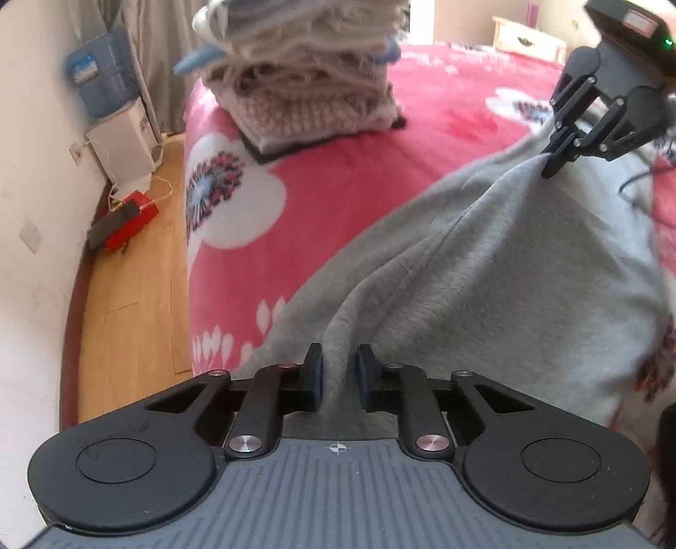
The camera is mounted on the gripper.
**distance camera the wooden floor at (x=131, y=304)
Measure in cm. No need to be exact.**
82

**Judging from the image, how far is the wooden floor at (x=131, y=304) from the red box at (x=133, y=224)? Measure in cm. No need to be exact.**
34

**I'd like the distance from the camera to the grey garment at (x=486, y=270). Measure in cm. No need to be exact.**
19

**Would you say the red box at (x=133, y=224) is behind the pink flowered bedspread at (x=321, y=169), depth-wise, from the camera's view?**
Yes

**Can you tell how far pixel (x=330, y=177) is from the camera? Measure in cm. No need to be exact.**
31

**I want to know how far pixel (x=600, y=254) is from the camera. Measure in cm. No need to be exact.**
21

